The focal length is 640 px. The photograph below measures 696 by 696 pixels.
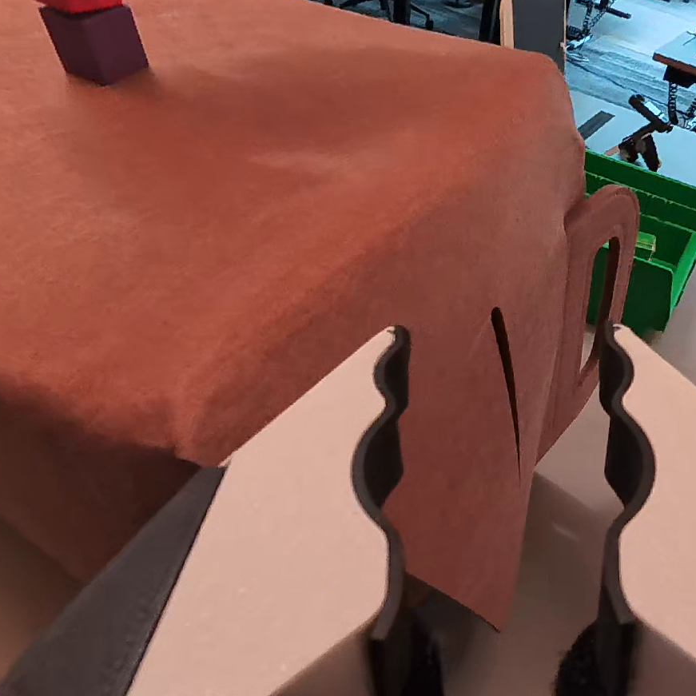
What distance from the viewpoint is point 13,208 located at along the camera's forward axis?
0.851 ft

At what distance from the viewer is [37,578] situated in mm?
467

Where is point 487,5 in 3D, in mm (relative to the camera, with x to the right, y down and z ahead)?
(968, -2223, 4240)

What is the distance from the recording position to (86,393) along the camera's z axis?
19.0 cm

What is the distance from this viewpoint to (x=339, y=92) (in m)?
0.302

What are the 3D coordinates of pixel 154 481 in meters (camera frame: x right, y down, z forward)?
(-0.047, 0.036, 0.188)

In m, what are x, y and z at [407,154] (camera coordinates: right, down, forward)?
(0.026, -0.073, 0.252)

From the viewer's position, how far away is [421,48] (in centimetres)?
33.1

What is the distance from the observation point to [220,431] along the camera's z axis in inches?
7.11

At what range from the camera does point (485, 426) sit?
0.872 ft

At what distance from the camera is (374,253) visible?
0.221 meters

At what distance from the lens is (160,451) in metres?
0.177
